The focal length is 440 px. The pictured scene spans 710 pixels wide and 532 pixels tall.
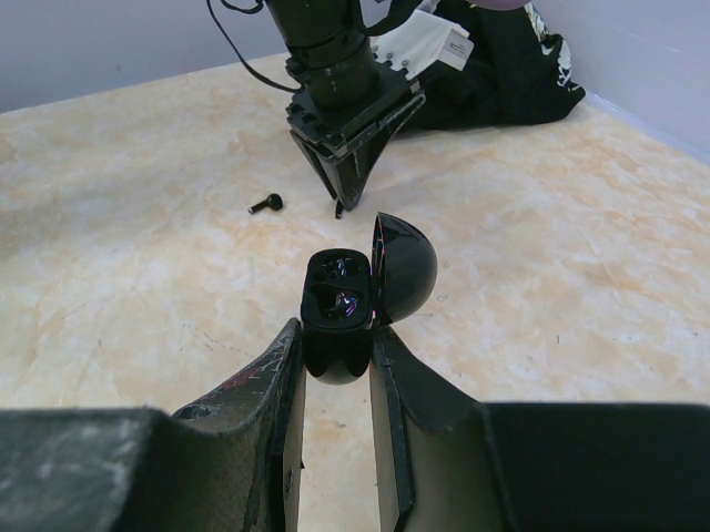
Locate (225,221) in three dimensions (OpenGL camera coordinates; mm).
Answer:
(-120, 45, -404)

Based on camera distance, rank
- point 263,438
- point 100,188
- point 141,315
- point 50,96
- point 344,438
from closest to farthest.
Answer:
point 263,438 → point 344,438 → point 141,315 → point 100,188 → point 50,96

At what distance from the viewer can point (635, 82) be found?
21.42 inches

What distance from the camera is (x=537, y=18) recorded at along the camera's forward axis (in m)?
0.543

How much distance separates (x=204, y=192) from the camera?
1.419 ft

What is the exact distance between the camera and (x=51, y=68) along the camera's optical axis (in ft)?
1.909

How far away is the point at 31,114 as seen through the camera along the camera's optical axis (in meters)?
0.526

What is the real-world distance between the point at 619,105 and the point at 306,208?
45.4 centimetres

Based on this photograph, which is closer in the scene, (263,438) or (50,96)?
(263,438)

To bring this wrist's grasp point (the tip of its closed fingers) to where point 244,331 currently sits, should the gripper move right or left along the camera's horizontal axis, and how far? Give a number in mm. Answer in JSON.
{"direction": "left", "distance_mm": 78}

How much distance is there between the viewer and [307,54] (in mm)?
293

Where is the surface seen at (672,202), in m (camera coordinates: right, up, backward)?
(0.329, 0.070, -0.444)

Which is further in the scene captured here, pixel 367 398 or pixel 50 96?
pixel 50 96

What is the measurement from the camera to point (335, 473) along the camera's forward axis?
0.257m

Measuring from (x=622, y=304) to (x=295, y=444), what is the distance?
0.337 meters

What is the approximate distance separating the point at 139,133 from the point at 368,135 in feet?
1.027

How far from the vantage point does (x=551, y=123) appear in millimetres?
544

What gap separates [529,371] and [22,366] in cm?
35.5

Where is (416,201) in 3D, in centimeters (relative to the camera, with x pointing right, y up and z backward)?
(6.1, 6.8, -43.3)

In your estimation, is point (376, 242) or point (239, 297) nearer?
point (376, 242)

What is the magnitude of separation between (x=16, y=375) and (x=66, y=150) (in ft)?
0.945

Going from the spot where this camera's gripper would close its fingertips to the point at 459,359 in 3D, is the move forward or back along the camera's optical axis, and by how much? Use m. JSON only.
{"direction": "forward", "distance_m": 0.163}

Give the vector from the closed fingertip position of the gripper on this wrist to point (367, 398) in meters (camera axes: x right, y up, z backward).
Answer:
(0.012, -0.066, -0.141)

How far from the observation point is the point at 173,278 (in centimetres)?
35.6

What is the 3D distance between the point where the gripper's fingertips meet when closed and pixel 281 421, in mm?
65

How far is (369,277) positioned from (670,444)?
0.104 meters

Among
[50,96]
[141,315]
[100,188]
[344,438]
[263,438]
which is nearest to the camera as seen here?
[263,438]
